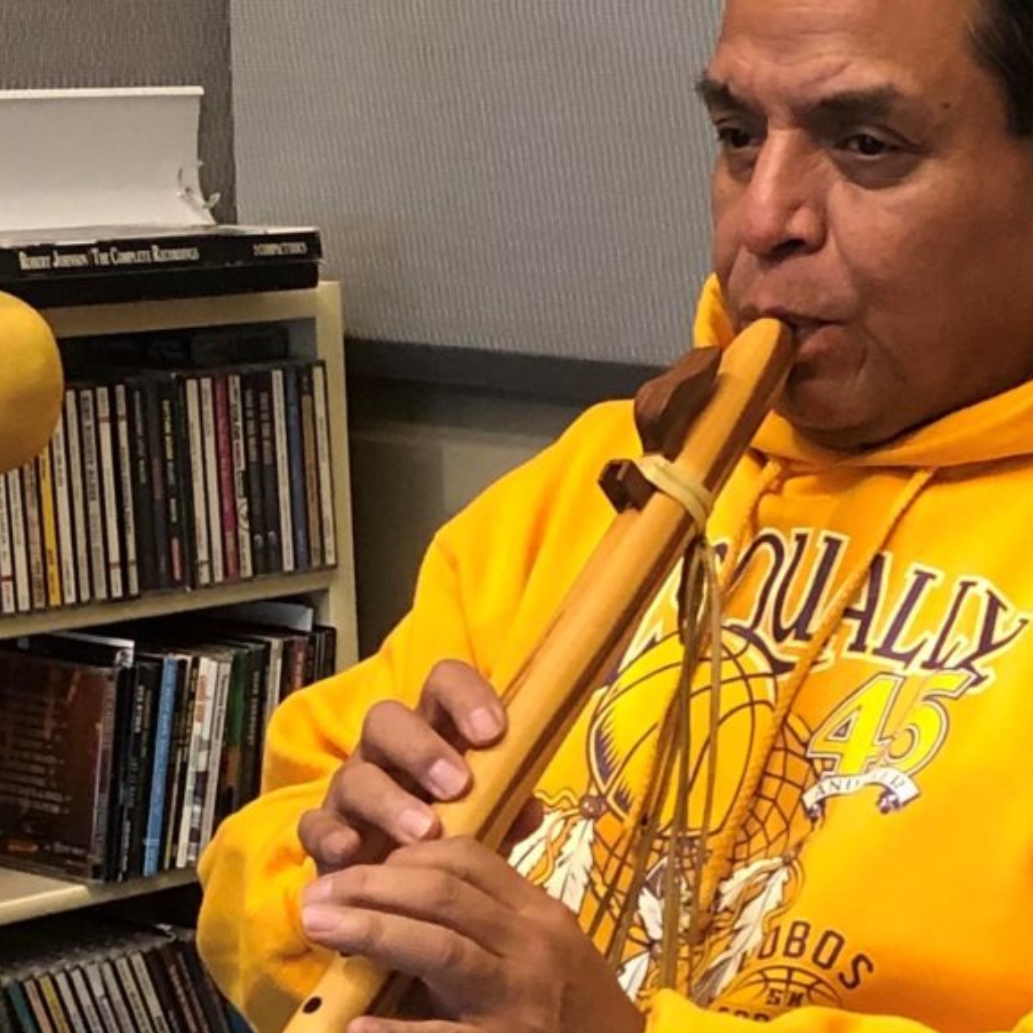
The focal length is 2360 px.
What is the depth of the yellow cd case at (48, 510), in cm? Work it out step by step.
Opposite edges: (48, 439), (53, 608)
Real size ~ 11.3 cm
Size in the image = sqrt((53 - 48)**2 + (608 - 439)**2) = 169 px
Depth = focal length * real size / size in the image = 2360 * 11.3 / 169 = 157.8 cm
